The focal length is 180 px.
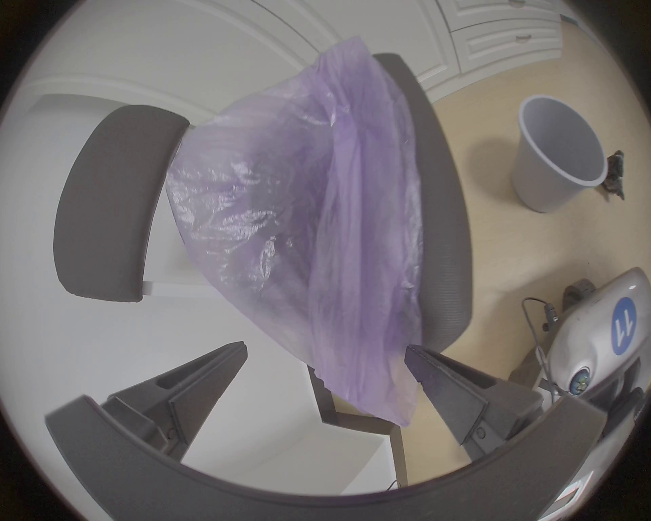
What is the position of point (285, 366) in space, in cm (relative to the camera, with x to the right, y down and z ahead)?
(-13.0, 34.8, 52.0)

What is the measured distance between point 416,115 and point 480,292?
48.8 cm

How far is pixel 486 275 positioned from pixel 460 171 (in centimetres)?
32.4

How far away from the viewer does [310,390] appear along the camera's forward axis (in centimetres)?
58.5

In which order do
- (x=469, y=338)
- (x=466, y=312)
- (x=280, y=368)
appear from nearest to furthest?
1. (x=466, y=312)
2. (x=469, y=338)
3. (x=280, y=368)

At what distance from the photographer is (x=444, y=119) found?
45.0 centimetres

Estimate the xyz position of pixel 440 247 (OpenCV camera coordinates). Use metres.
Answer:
(0.076, -0.009, 0.104)

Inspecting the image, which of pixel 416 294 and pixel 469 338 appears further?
pixel 469 338

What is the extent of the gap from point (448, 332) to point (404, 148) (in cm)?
13.5

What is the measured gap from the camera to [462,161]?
421 millimetres

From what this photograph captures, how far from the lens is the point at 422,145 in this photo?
11.3cm

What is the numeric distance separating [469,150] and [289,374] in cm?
95.7

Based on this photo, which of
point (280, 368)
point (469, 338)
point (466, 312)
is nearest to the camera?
point (466, 312)

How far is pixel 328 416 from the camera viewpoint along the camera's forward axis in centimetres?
55.7

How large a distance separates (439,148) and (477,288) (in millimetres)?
461

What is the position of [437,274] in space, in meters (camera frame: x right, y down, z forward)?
(0.074, 0.009, 0.104)

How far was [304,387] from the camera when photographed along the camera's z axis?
0.571m

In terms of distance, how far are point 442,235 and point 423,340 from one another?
0.072m

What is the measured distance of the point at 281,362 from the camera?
494 mm

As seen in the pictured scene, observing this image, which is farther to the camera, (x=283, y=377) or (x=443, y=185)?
(x=283, y=377)

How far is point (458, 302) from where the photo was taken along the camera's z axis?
3.82 inches

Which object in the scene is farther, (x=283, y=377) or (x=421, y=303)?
(x=283, y=377)

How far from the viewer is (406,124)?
0.369ft
